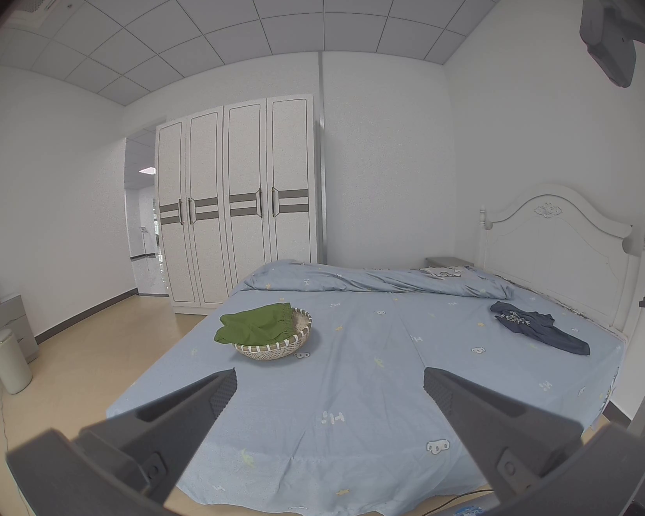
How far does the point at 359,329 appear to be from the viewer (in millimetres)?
734

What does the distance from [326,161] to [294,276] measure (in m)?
1.376

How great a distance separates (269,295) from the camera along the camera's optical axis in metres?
1.123

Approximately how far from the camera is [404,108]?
188.9 cm

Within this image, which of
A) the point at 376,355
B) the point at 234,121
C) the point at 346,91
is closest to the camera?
the point at 376,355

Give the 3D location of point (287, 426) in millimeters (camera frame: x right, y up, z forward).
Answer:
(-74, -350, 337)

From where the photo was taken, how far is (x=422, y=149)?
6.463 ft

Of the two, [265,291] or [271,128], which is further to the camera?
[271,128]

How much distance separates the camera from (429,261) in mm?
2023

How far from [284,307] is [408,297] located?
0.681m

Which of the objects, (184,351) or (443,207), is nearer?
(184,351)

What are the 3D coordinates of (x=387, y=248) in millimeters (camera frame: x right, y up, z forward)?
(718, 107, 2179)

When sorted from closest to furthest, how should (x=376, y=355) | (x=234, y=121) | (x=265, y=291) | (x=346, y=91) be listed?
(x=376, y=355) → (x=265, y=291) → (x=234, y=121) → (x=346, y=91)

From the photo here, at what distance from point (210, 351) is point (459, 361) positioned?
0.813m

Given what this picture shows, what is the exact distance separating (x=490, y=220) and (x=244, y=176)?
215.8cm

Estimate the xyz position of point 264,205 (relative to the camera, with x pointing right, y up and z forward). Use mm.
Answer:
(-480, 436, 1630)

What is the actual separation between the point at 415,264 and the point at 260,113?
2.171 m

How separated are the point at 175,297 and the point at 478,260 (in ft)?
9.967

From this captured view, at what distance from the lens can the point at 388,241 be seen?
216.4 centimetres

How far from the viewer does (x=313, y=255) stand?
1.697m

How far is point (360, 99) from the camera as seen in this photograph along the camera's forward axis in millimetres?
1895

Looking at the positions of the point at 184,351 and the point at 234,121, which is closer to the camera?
the point at 184,351

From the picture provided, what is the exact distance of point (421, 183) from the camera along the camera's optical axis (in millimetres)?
2038
